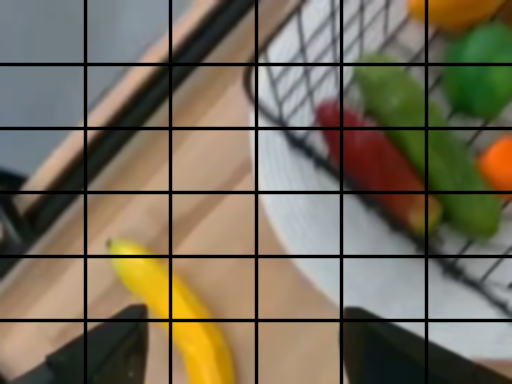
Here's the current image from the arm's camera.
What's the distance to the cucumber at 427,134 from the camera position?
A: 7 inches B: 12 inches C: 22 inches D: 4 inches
B
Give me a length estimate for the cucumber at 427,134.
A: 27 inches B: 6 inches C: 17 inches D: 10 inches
B
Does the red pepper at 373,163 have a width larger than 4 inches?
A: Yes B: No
B
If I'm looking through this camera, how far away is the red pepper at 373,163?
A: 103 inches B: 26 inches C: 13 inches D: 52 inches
C
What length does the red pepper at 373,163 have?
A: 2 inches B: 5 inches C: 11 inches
B
